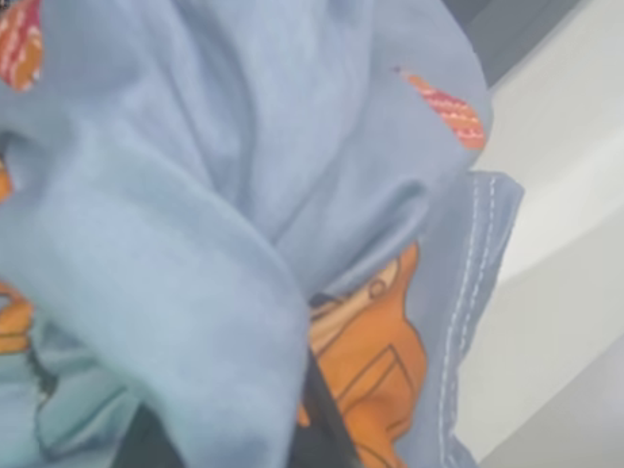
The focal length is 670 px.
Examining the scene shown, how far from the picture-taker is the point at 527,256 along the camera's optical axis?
0.277 metres

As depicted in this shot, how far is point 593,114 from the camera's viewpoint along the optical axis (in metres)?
0.244

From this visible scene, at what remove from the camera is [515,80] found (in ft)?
0.742

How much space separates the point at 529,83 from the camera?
228mm

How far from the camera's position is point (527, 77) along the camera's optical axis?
226 mm

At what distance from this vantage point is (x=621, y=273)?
0.980 feet

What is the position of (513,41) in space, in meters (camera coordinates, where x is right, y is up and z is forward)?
(0.063, 0.060, 0.209)

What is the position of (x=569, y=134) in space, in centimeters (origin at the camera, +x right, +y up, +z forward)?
(9.4, 3.7, 25.0)

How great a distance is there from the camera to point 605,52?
22.6cm

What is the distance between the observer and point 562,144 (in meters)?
0.252

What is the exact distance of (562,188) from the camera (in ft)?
0.862
